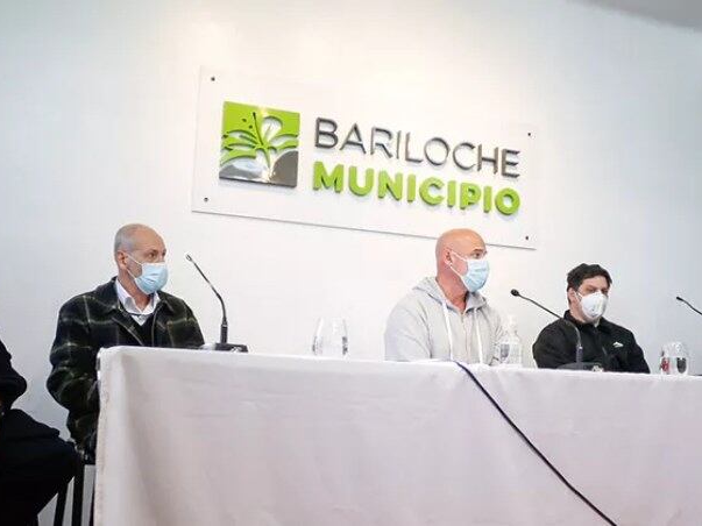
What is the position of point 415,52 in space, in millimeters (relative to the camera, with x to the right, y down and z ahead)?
(286, -941, 3558)

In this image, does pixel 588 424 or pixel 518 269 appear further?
pixel 518 269

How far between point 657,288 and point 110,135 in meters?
2.64

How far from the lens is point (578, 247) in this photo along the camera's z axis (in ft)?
12.4

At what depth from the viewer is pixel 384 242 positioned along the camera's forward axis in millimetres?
3381

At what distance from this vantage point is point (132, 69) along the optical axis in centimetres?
308

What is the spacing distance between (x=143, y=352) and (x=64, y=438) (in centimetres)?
165

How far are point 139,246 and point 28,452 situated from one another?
850mm

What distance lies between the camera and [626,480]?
5.75 feet

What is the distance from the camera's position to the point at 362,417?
1.57 metres

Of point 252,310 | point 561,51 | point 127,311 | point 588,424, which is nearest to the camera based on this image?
point 588,424

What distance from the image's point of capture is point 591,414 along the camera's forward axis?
1.73m

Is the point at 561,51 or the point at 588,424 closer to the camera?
the point at 588,424

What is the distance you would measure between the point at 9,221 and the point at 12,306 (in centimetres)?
31

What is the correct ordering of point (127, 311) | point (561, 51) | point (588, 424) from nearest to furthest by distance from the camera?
point (588, 424)
point (127, 311)
point (561, 51)

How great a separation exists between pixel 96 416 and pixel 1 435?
0.31m

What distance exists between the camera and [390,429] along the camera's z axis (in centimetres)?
158

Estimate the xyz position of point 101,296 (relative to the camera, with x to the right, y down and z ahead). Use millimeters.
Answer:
(-799, 106, 2539)

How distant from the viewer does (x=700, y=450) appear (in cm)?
183

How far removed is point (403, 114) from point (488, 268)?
878mm

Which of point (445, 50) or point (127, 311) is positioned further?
point (445, 50)

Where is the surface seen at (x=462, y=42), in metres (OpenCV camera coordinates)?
(0.51, -1.02, 3.66)

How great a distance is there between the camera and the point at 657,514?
177 centimetres
